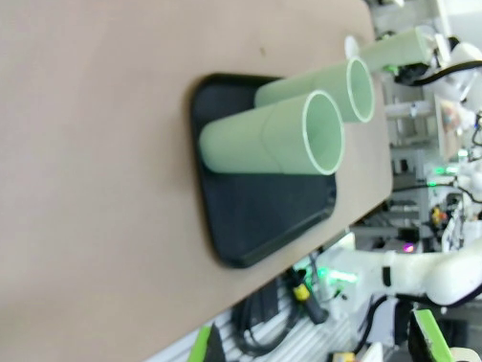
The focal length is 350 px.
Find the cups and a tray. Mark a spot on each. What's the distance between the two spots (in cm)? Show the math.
Cups: pixel (273, 139), depth ≈ 34.0 cm
Tray: pixel (262, 207), depth ≈ 51.5 cm
Gap across the image ≈ 7.5 cm
Depth gap = 51.5 − 34.0 = 17.5 cm
Total distance = √(gap across the image² + depth gap²) = √(7.5² + 17.5²) = 19.0 cm
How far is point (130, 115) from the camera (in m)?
0.335
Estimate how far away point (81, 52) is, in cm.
28.0
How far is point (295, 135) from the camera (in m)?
0.324
